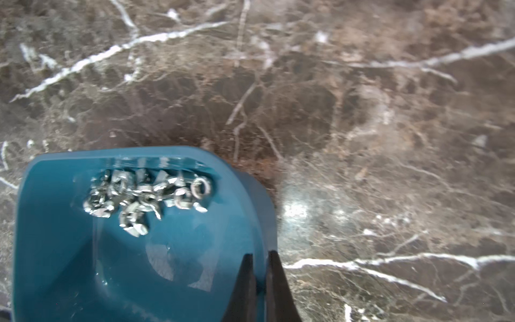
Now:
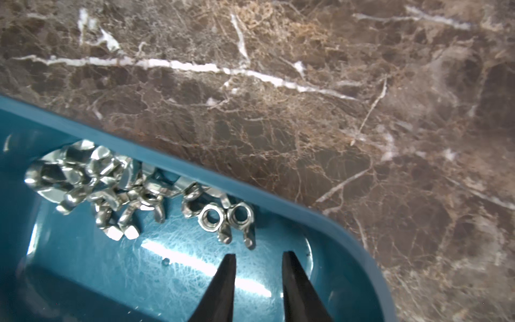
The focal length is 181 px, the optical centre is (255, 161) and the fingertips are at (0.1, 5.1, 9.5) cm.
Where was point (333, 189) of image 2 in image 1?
[235, 110]
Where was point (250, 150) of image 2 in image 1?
[168, 103]
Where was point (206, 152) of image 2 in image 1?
[142, 117]
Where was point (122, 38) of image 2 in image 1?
[54, 54]
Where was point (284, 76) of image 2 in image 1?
[166, 29]
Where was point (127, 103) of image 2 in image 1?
[82, 103]
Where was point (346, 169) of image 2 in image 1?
[239, 90]
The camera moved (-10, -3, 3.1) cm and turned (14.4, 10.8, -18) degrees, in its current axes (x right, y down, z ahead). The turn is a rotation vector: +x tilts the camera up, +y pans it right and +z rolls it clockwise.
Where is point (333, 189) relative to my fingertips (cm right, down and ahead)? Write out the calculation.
In image 1: (235, 110)
Lens distortion: small
Corrected for the turn = (235, 110) rotated by (-14.4, -10.8, 18) degrees = (211, 146)
Parallax in x = 211 − 333 = -122 px
Pixels from centre = 211 − 255 = -44 px
Depth = (focal length × move right − pixels from centre × move ahead) / parallax = (181 × (-10) − (-44) × 3.1) / (-122) = (-1810 − (-136.4)) / (-122) = -1673.6 / (-122) = 13.7 cm
Right of the camera ≈ 6.0 cm
Down from the camera ≈ 2.0 cm
From the fingertips = (right, down, depth) − fingertips = (6.0, 2.0, 13.7) − (0.1, 5.1, 9.5) = (5.9, -3.1, 4.2) cm
Would the fingertips close on that exact spot? no
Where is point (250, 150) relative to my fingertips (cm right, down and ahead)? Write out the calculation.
In image 1: (168, 103)
Lens distortion: small
Corrected for the turn = (168, 103) rotated by (-14.4, -10.8, 18) degrees = (147, 117)
Parallax in x = 147 − 250 = -103 px
Pixels from centre = 147 − 255 = -108 px
Depth = (focal length × move right − pixels from centre × move ahead) / parallax = (181 × (-10) − (-108) × 3.1) / (-103) = (-1810 − (-334.8)) / (-103) = -1475.2 / (-103) = 14.3 cm
Right of the camera = (x − centre x) × depth / focal length = (250 − 255) × 14.3 / 181 = -0.4 cm
Down from the camera = (y − centre y) × depth / focal length = (150 − 161) × 14.3 / 181 = -0.9 cm
From the fingertips = (right, down, depth) − fingertips = (-0.4, -0.9, 14.3) − (0.1, 5.1, 9.5) = (-0.5, -6.0, 4.8) cm
Would the fingertips close on that exact spot? no
